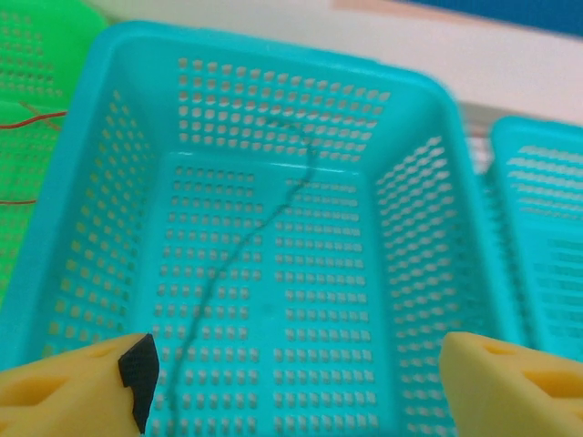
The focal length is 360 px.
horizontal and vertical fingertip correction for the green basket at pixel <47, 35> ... left: 19 centimetres, up: 8 centimetres
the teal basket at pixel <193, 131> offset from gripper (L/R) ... left: 9 centimetres
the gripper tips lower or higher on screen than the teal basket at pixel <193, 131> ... lower
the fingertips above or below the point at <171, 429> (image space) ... above
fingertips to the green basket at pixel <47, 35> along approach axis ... 23 centimetres
